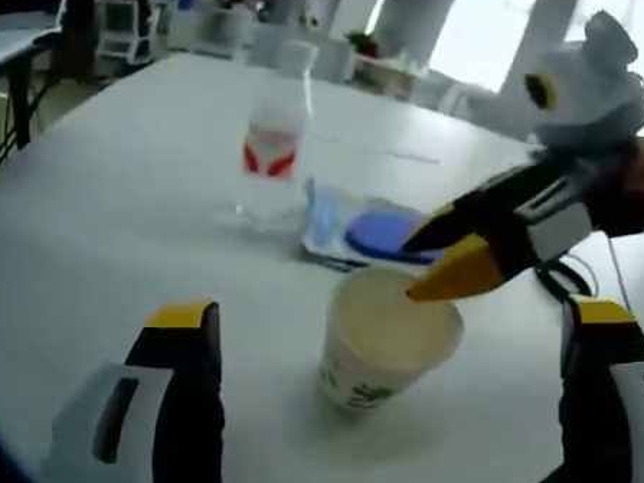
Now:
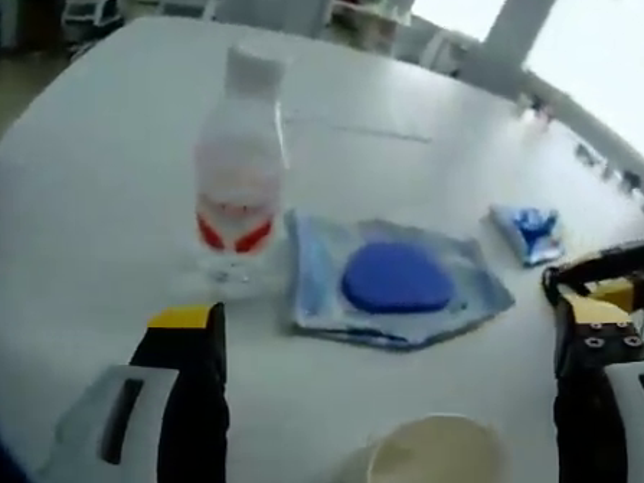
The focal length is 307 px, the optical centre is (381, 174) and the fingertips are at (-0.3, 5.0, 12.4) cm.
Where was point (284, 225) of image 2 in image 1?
[304, 192]
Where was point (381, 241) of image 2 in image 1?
[382, 211]
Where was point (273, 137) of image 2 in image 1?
[303, 106]
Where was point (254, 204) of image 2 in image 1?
[289, 132]
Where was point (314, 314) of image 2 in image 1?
[321, 247]
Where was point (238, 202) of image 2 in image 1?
[277, 132]
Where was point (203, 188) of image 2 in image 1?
[255, 122]
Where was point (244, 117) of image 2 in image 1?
[282, 87]
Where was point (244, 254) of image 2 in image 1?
[273, 178]
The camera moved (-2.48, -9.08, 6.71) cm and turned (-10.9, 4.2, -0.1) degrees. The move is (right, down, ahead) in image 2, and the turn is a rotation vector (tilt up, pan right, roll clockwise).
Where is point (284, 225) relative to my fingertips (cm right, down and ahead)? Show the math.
In image 1: (304, 192)
Lens distortion: small
Without the rotation = (304, 192) rotated by (10.9, -4.2, 0.1) degrees = (279, 133)
Parallax in y = 133 - 225 = -92 px
Pixels from centre = 133 - 174 = -41 px
Depth = (focal length * move down - pixels from centre * move ahead) / parallax = (307 * (-9.08) - (-41) * 6.71) / (-92) = (-2787.56 - (-275.11)) / (-92) = -2512.45 / (-92) = 27.3 cm
Right of the camera ≈ -9.0 cm
Down from the camera ≈ 4.8 cm
From the fingertips = (right, down, depth) - fingertips = (-9.0, 4.8, 27.3) - (-0.3, 5.0, 12.4) = (-8.7, -0.2, 14.9) cm
Between the fingers? no
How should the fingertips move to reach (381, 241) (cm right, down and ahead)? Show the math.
In image 1: (382, 211)
Lens distortion: small
Without the rotation = (382, 211) rotated by (10.9, -4.2, 0.1) degrees = (359, 152)
Parallax in y = 152 - 241 = -89 px
Pixels from centre = 152 - 174 = -22 px
Depth = (focal length * move down - pixels from centre * move ahead) / parallax = (307 * (-9.08) - (-22) * 6.71) / (-89) = (-2787.56 - (-147.62)) / (-89) = -2639.94 / (-89) = 29.7 cm
Right of the camera = (x - centre x) * depth / focal length = (381 - 381) * 29.7 / 307 = 0.0 cm
Down from the camera = (y - centre y) * depth / focal length = (241 - 174) * 29.7 / 307 = 6.5 cm
From the fingertips = (right, down, depth) - fingertips = (0.0, 6.5, 29.7) - (-0.3, 5.0, 12.4) = (0.3, 1.5, 17.3) cm
Between the fingers? no
